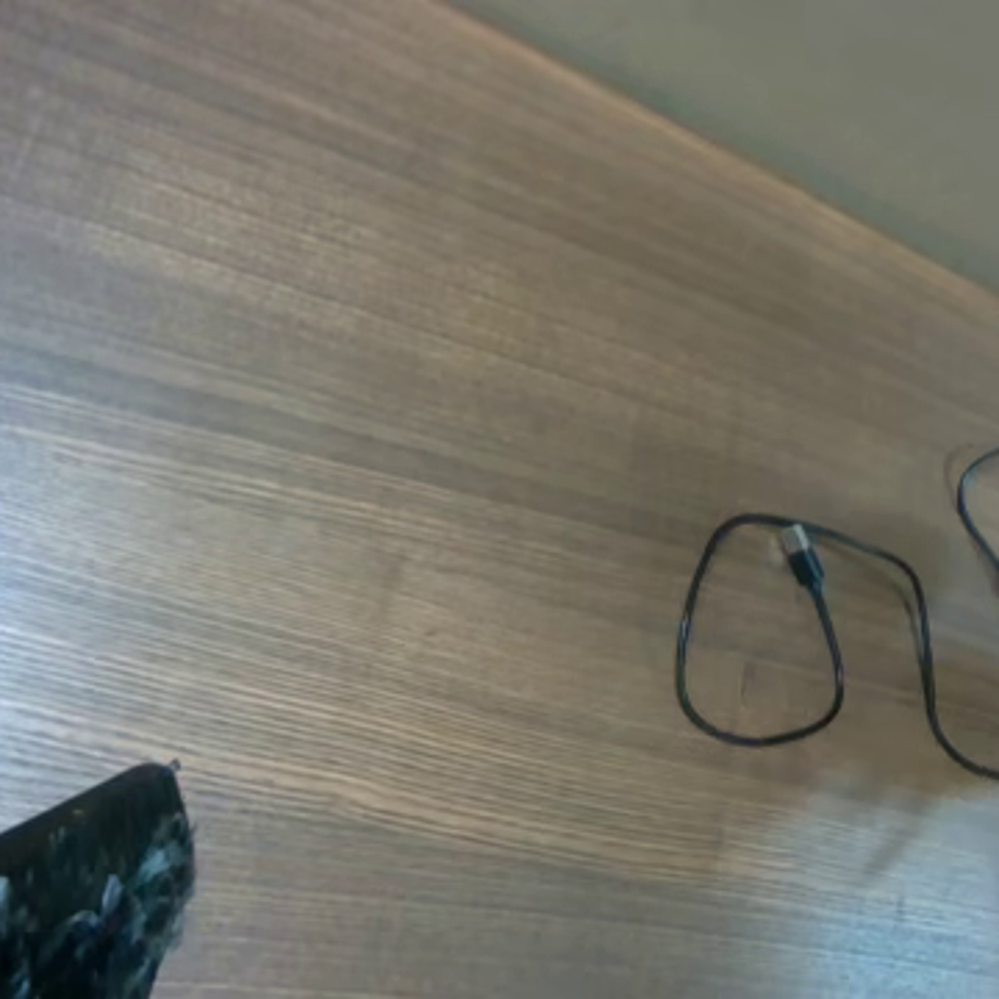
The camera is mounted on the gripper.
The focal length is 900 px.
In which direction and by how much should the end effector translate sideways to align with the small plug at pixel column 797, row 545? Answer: 84 millimetres right
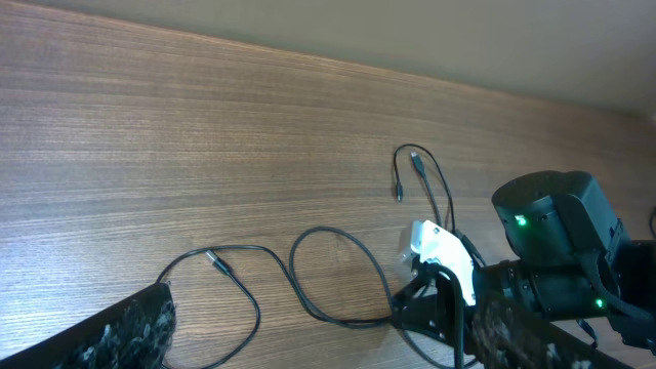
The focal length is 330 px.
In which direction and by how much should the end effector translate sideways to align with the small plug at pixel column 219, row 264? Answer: 112 millimetres left
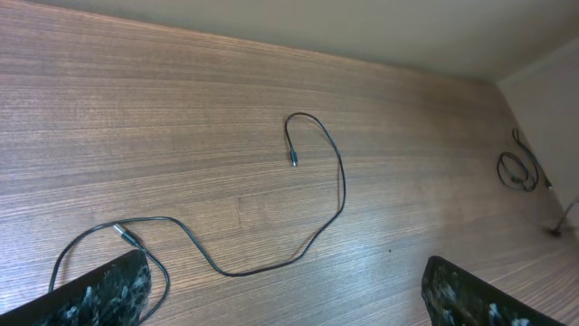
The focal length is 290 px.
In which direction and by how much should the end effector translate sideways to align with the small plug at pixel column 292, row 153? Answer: 4 millimetres right
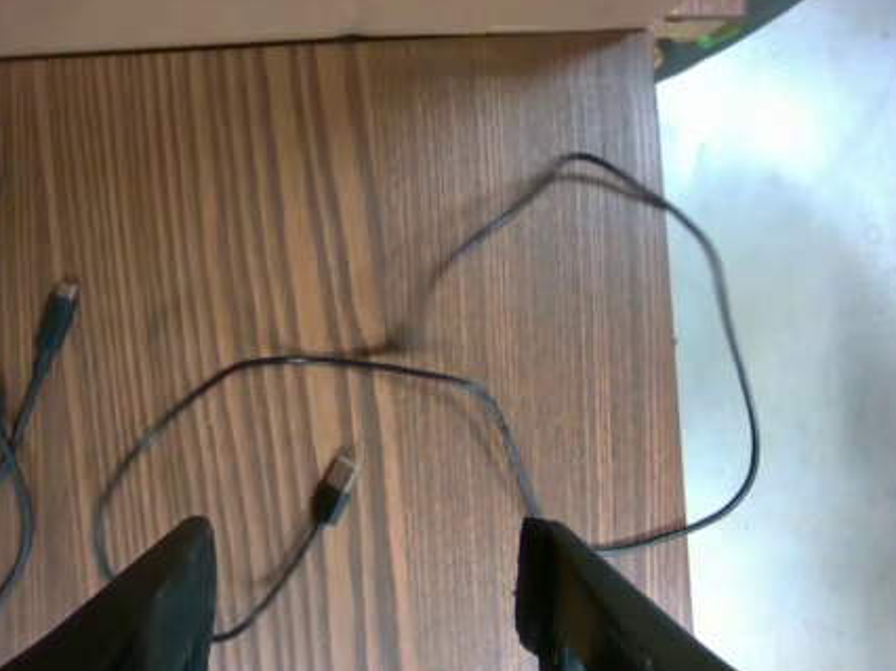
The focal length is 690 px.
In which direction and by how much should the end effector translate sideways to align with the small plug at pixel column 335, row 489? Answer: 21 millimetres left
